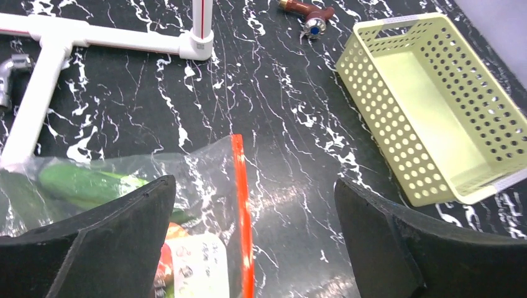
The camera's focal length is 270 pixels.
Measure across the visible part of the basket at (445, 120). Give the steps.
Actual span ≈ 29.6 cm
Opposite edges: (389, 19), (488, 196)
Span in the image = √((488 - 389)² + (196 - 19)²) = 203 px
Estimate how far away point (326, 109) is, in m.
0.437
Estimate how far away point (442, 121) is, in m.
0.477
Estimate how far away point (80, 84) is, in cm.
36.5
